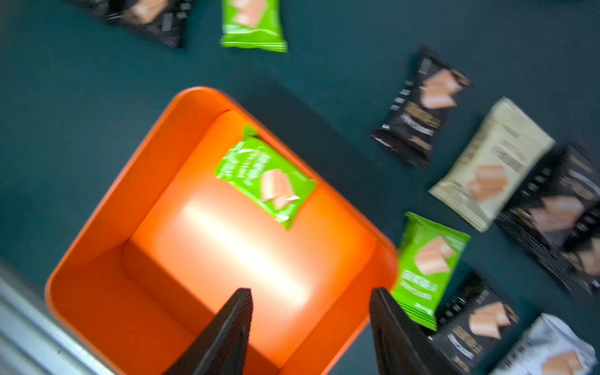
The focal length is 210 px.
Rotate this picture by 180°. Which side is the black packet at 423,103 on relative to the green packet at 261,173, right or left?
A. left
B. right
A.
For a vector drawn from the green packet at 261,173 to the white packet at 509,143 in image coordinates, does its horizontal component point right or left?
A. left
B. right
B.
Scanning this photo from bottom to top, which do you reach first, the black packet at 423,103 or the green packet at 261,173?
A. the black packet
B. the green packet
B.
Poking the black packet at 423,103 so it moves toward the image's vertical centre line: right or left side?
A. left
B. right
B.
